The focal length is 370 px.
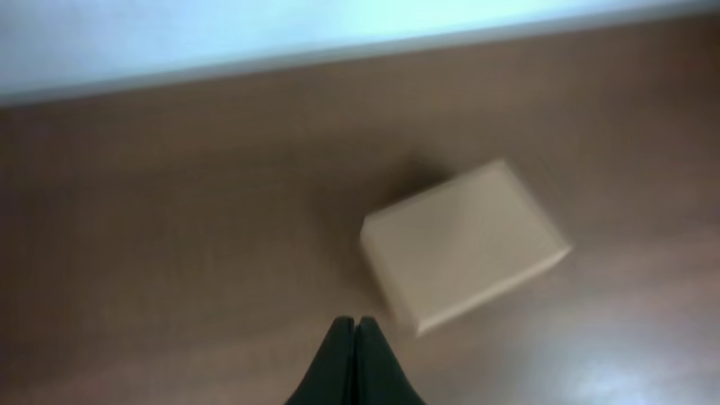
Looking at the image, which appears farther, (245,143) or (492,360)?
(245,143)

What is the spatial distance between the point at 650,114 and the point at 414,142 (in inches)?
16.29

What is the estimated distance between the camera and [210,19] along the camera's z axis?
50.7cm

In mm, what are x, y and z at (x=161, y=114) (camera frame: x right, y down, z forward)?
(-304, -136, 553)

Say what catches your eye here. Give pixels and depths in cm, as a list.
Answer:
- white wall (225, 34): 54.0 cm

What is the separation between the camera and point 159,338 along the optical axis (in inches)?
18.52

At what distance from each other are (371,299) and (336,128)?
261 millimetres

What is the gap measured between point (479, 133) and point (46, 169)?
0.65 metres

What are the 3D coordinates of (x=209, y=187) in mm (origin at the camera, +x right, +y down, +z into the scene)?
(-219, -23, 528)

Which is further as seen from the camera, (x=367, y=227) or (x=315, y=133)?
(x=315, y=133)

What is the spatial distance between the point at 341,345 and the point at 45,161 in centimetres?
64.2

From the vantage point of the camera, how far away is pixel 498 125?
0.58 meters

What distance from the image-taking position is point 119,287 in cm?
48.3

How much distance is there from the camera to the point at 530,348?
49.9cm

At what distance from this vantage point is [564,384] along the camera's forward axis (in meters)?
0.49

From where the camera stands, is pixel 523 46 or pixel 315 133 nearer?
pixel 315 133

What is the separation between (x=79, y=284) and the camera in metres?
0.48

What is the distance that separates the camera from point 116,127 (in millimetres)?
543
